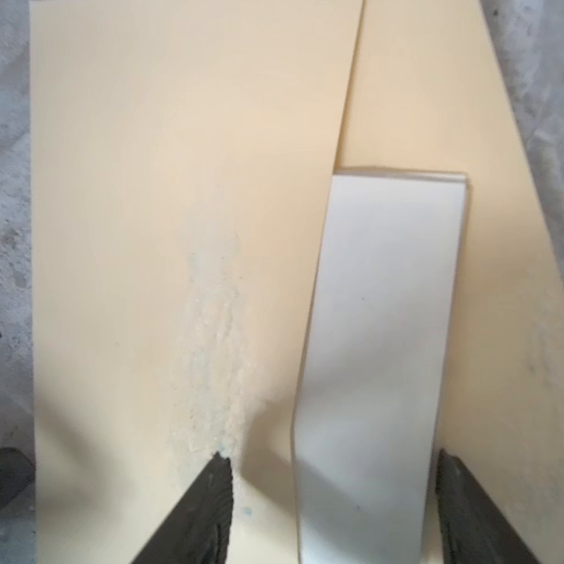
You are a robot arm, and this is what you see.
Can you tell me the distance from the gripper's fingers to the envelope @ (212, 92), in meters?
0.100
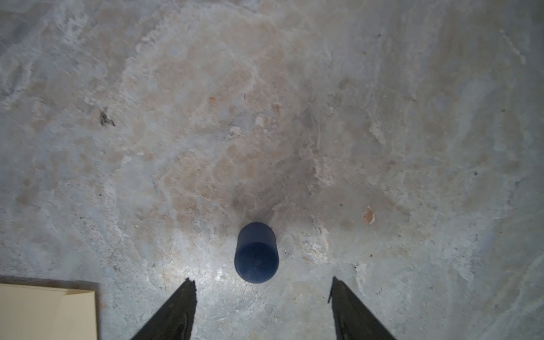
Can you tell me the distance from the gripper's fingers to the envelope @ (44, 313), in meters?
0.156
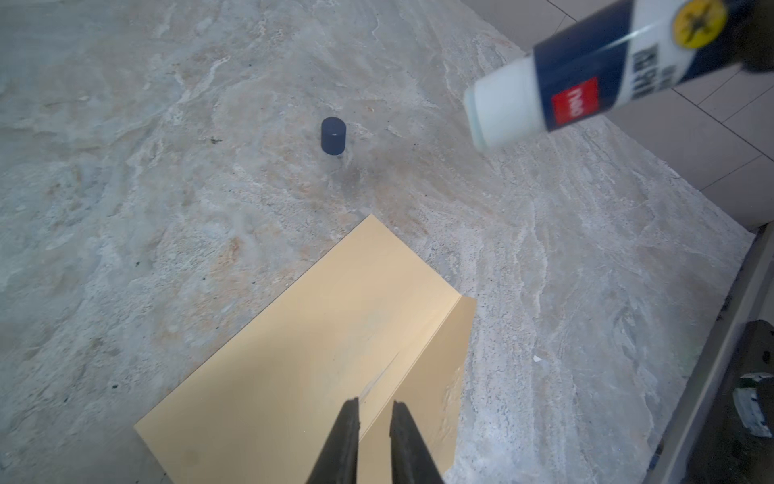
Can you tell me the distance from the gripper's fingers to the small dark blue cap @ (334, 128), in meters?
0.249
